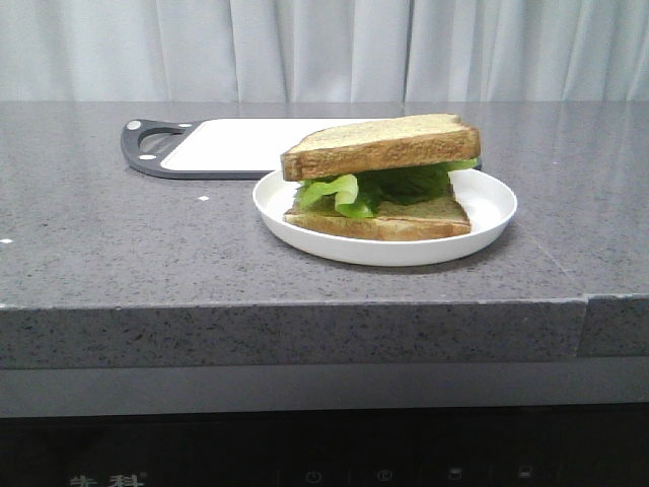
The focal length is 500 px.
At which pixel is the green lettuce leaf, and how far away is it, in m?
(432, 185), 0.340 m
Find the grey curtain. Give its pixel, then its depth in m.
(52, 51), 0.816 m
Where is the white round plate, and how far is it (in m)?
(487, 199), 0.376 m
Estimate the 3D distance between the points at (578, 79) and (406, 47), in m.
0.298
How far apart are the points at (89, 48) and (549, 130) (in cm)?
80.4
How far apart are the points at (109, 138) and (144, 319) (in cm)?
71.5
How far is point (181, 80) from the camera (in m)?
0.827
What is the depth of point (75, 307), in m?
0.259
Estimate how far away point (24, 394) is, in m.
0.302
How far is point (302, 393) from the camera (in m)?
0.309
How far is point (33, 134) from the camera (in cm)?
86.2
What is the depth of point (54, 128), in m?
0.855
